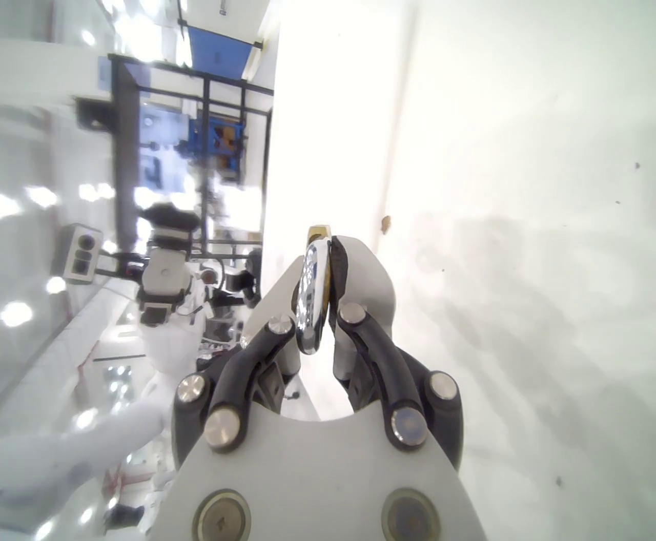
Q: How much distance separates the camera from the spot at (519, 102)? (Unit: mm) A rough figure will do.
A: about 104 mm
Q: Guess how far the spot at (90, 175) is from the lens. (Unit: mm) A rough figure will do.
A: about 3804 mm
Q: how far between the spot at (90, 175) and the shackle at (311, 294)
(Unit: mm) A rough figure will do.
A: about 5531 mm
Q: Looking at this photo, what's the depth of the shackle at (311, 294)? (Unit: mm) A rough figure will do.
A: about 91 mm
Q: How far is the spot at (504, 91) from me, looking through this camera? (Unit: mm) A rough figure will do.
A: about 110 mm
